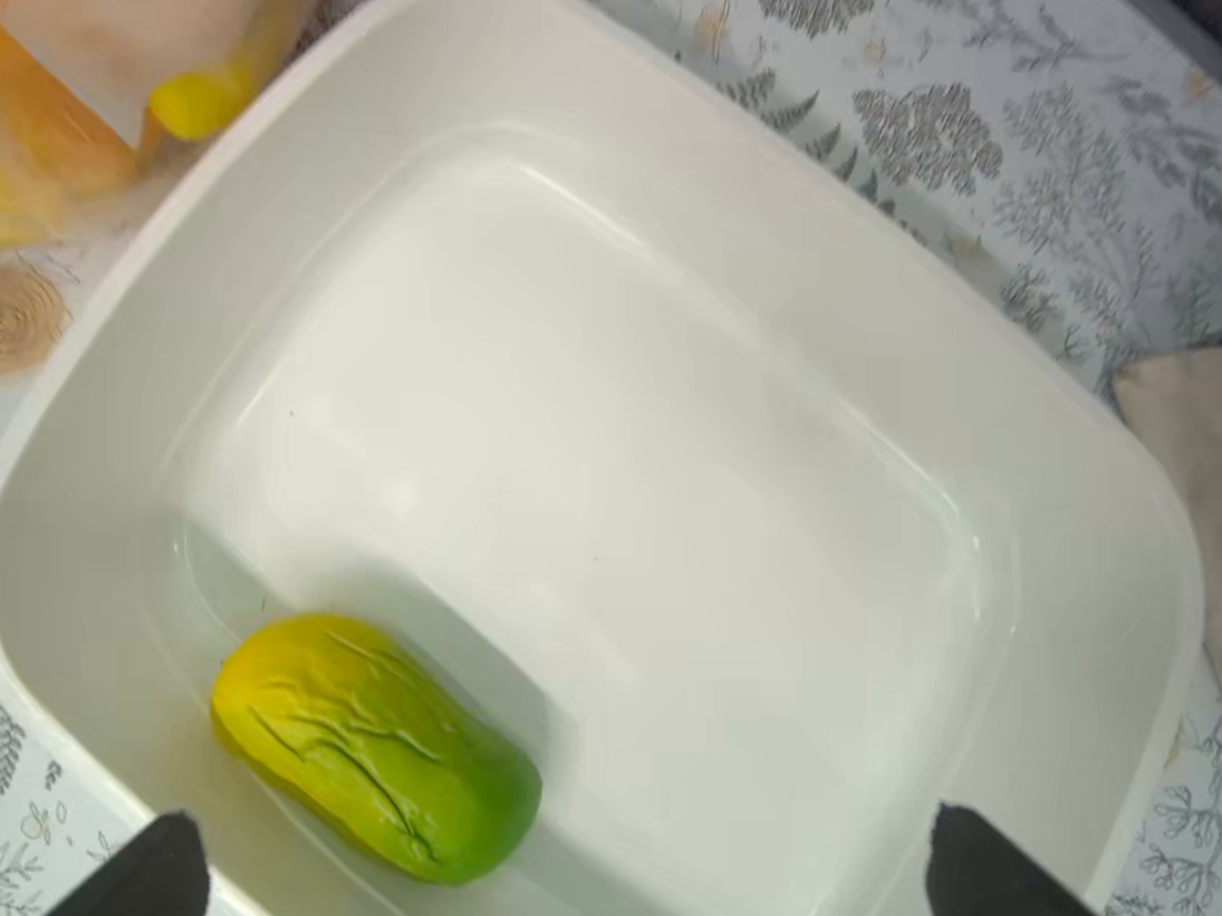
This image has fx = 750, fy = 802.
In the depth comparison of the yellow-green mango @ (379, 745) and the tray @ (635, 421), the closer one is the yellow-green mango.
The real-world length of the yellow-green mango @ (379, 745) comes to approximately 117 millimeters.
